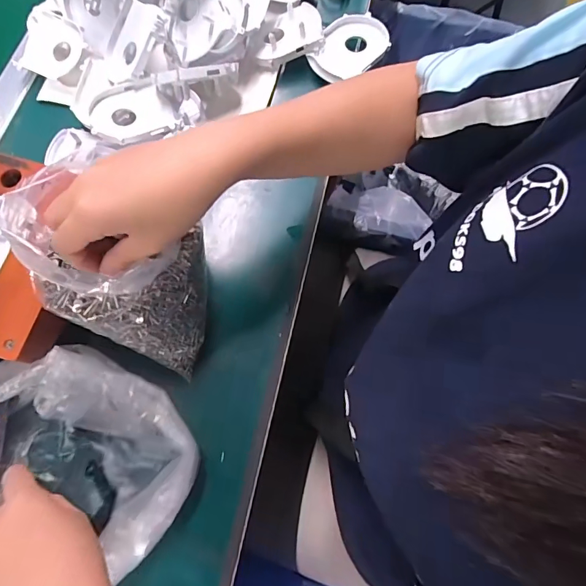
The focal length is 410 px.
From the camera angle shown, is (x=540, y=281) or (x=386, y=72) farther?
(x=386, y=72)

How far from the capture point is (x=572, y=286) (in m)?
0.20

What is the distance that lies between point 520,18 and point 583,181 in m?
1.50

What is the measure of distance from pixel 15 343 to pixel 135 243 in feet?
0.42

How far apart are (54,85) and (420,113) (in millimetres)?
374

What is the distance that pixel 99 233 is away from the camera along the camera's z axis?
0.747 ft

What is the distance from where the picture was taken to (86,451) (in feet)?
1.09

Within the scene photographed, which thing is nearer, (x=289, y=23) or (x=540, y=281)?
(x=540, y=281)

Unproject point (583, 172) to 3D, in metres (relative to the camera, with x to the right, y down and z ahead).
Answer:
(0.136, -0.059, 0.202)

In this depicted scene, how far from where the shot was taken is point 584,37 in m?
0.22

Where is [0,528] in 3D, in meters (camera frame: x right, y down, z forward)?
(-0.175, 0.138, 0.249)

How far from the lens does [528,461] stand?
7.87 inches

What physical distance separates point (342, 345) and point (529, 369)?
25.9cm

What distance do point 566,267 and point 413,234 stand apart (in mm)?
355

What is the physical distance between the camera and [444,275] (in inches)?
9.75

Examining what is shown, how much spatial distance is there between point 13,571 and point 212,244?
25.9 cm

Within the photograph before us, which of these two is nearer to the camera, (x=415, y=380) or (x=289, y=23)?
(x=415, y=380)

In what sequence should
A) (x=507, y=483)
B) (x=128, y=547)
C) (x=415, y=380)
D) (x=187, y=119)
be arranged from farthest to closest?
(x=187, y=119), (x=128, y=547), (x=415, y=380), (x=507, y=483)

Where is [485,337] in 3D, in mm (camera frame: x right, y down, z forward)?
(98, 21, 228)

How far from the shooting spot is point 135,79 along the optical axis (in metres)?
0.37

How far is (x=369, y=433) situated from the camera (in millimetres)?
274

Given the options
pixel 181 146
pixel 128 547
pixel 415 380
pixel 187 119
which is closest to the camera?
pixel 181 146

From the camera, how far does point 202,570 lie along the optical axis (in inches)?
12.59
